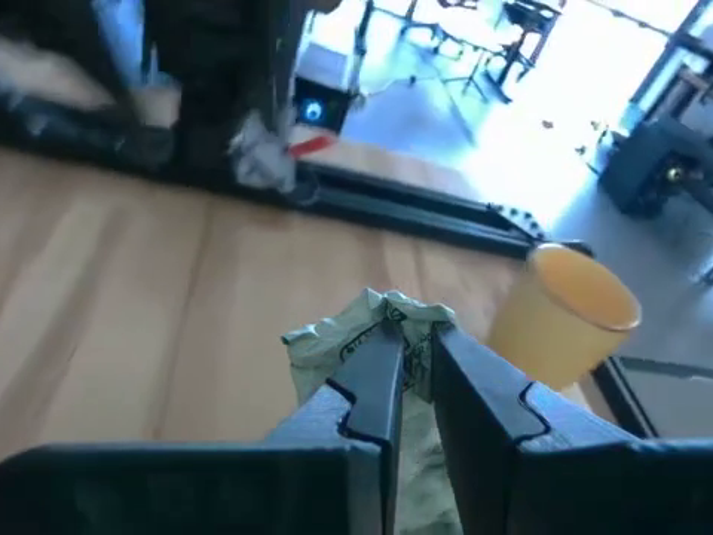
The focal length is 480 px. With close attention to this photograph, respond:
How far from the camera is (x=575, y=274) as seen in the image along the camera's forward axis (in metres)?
0.36

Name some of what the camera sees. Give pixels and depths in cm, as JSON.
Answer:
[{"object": "orange cup", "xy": [571, 311], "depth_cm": 30.5}]

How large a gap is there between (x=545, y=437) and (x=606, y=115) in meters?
4.55

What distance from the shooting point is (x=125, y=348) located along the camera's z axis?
0.999ft

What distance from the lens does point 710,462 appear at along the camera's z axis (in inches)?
1.34

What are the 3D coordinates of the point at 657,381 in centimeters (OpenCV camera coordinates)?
(120.9, 45.7, 187.7)

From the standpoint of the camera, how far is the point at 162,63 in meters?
0.38

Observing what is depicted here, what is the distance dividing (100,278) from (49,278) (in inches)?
1.14

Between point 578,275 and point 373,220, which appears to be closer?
point 578,275

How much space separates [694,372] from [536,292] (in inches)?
86.96

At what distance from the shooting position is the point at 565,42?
4.02m

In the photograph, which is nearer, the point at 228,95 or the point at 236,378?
the point at 236,378

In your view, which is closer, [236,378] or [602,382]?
[236,378]

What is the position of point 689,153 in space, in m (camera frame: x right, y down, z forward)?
(1.999, -0.681, 2.778)

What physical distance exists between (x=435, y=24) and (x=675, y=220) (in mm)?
2474

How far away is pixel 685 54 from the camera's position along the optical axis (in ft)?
11.14

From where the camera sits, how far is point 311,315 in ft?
1.23

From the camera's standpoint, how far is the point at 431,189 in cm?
55.0
